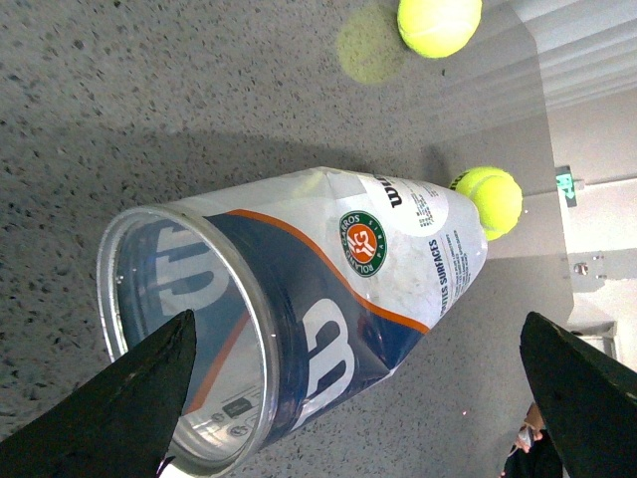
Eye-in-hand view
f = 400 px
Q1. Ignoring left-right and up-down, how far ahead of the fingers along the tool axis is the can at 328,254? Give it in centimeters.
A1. About 3.6 centimeters.

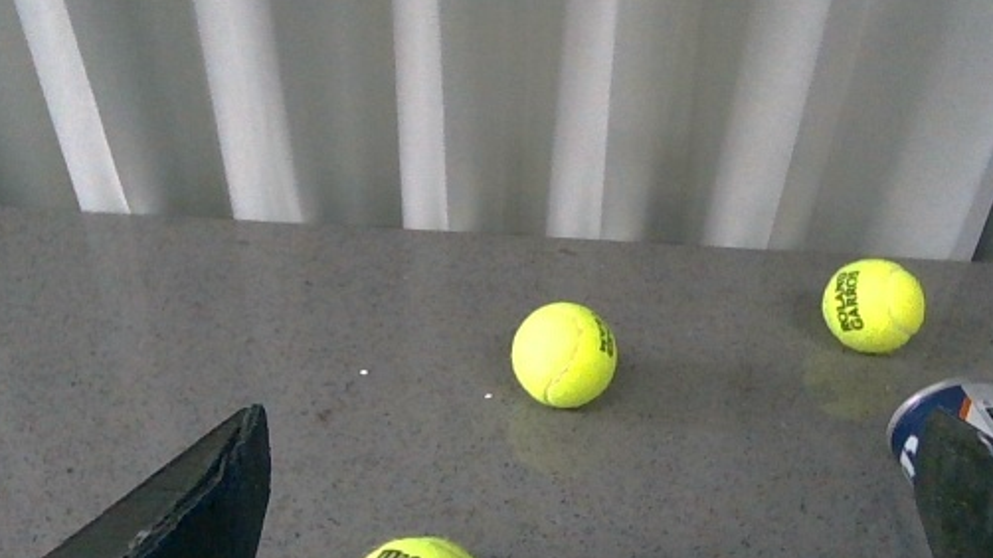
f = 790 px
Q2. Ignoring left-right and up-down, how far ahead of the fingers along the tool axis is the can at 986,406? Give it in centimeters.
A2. About 23.1 centimeters.

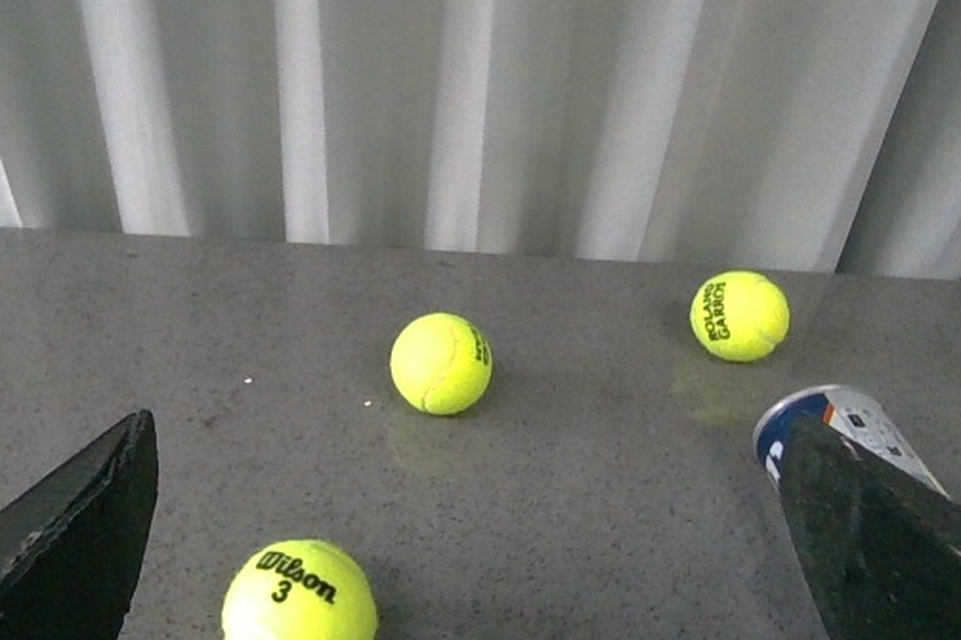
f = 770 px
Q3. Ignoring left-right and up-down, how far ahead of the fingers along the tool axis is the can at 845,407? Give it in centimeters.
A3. About 23.7 centimeters.

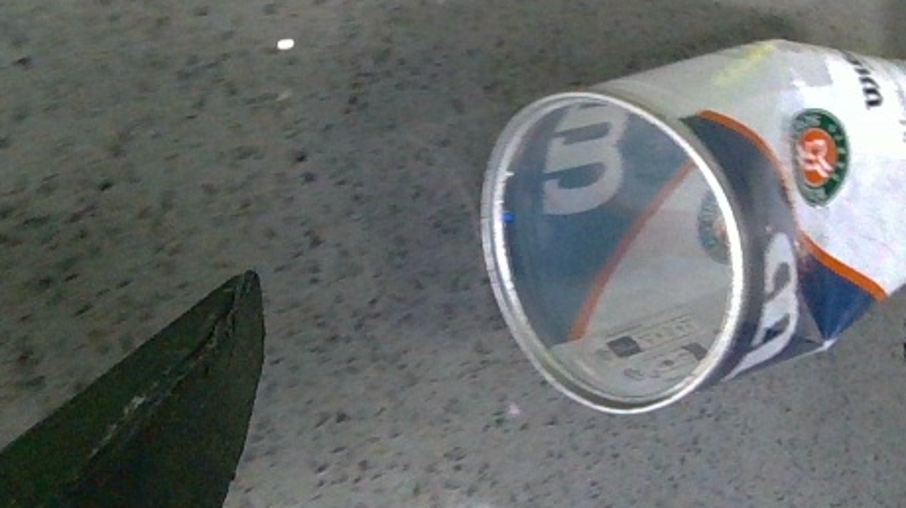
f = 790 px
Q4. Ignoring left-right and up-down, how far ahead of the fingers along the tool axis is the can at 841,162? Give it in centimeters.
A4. About 10.4 centimeters.

